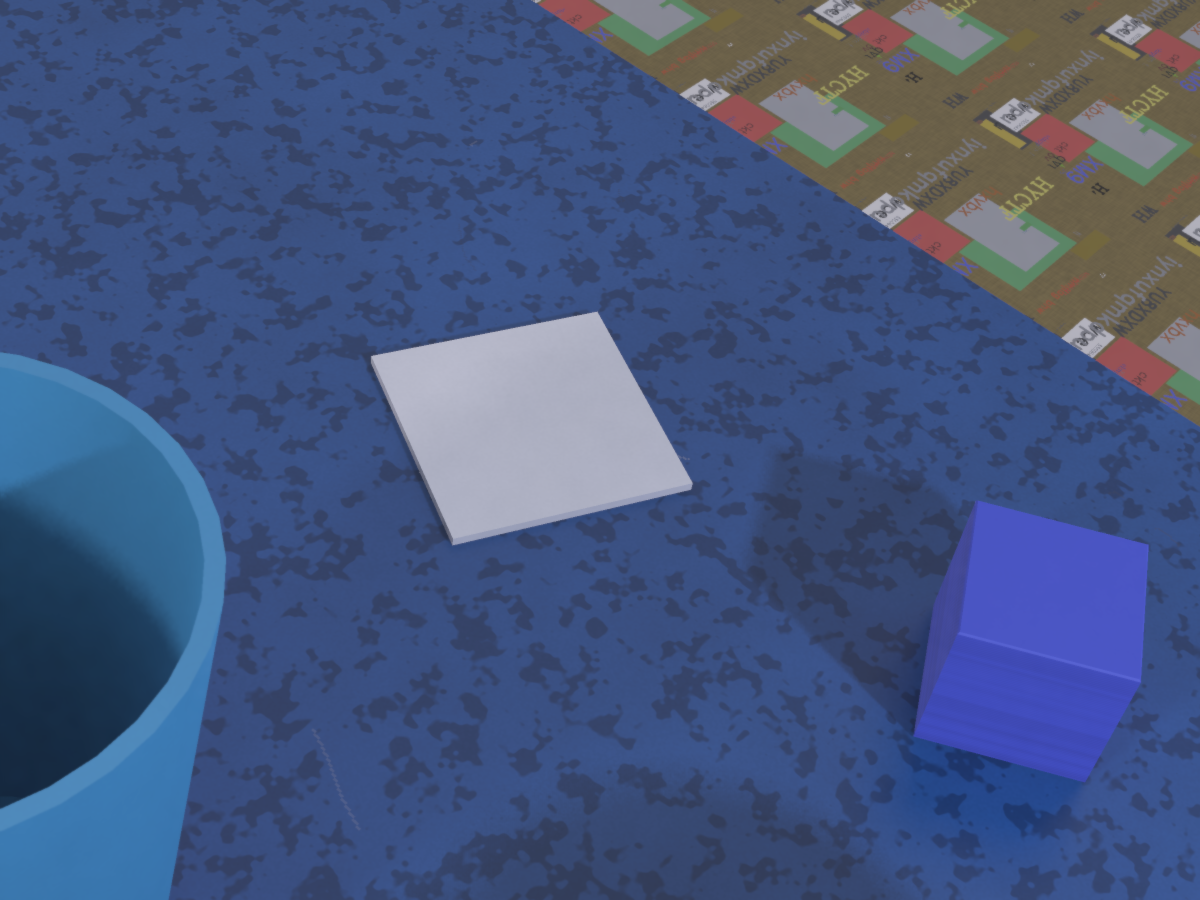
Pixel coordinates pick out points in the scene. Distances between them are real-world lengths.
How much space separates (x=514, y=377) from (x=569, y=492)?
0.036m

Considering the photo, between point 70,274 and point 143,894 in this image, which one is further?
point 70,274

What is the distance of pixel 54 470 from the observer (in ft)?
1.011

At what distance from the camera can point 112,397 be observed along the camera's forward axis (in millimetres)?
296

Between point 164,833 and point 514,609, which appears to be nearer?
point 164,833

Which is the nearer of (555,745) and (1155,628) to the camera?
(555,745)

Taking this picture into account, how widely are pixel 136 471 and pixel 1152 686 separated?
22.7 cm

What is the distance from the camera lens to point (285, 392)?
44.3 centimetres

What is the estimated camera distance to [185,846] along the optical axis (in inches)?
14.33

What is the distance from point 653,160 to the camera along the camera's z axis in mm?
514

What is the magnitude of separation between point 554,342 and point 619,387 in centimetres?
2.0

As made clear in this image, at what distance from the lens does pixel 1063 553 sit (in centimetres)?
39.2

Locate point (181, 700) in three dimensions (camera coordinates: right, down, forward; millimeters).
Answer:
(-56, 33, 262)

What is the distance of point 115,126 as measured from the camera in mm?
497

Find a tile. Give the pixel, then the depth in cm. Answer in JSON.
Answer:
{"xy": [528, 426], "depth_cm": 44.2}

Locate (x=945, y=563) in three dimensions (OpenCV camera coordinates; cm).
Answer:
(7.6, 2.5, 43.3)

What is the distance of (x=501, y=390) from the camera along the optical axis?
1.472 feet

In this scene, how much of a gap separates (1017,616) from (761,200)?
0.166 m
